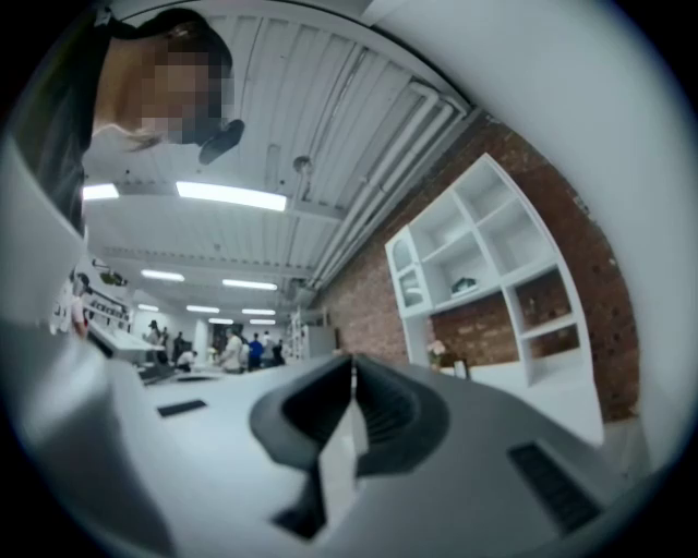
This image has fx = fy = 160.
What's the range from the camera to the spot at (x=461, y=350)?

Approx. 101 cm.

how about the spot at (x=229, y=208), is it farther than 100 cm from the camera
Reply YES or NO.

YES.

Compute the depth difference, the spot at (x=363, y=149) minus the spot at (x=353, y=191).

Approx. -51 cm.

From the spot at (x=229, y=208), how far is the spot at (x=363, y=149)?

Approx. 195 cm.

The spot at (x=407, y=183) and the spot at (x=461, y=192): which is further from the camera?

The spot at (x=407, y=183).

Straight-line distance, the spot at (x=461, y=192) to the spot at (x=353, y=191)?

Approx. 146 cm.

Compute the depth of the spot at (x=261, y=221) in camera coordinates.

Approx. 228 cm.

